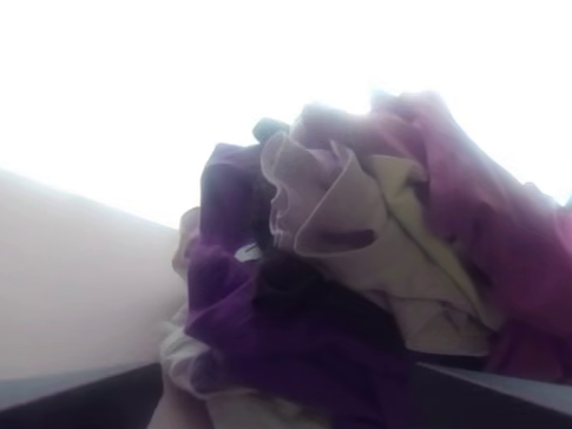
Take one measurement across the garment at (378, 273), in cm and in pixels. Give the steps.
Real size: about 17.7 cm
Edge pixels: (265, 143), (447, 352)
Apparent size = sqrt((447 - 265)^2 + (352 - 143)^2) = 277 px
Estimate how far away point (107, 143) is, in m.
0.614
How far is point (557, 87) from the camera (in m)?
0.594
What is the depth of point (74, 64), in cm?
56.0
